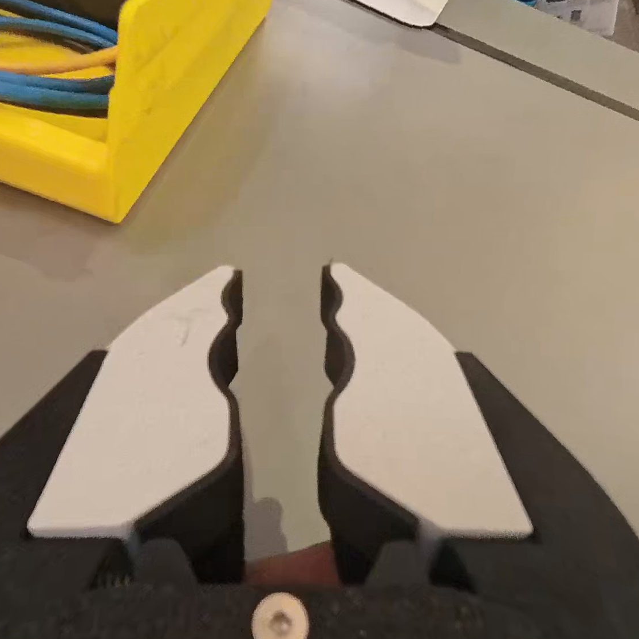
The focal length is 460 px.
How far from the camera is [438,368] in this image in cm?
9.2

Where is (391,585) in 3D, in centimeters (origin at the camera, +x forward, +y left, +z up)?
(5.8, -0.8, -3.2)

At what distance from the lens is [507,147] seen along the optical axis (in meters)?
0.355

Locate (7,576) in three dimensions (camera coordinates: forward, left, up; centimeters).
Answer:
(5.5, 3.9, -3.1)

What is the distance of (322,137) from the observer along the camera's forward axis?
297mm

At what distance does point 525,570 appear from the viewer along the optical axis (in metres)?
0.061

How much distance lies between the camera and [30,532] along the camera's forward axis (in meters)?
0.060

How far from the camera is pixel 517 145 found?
360mm

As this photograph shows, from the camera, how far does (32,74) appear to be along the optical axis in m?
0.171

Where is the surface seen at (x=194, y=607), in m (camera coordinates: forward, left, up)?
(0.051, 0.014, -0.031)

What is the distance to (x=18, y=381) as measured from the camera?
0.163 m

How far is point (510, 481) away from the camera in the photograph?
0.072 metres
